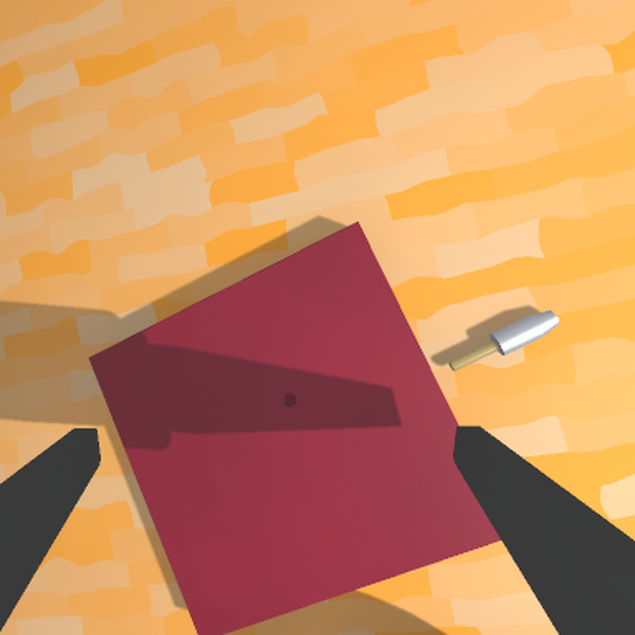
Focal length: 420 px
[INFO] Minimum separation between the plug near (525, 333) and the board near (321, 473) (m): 0.007
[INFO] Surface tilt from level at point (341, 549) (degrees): 0
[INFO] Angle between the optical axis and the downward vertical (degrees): 7
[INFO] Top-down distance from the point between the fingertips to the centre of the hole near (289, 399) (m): 0.008
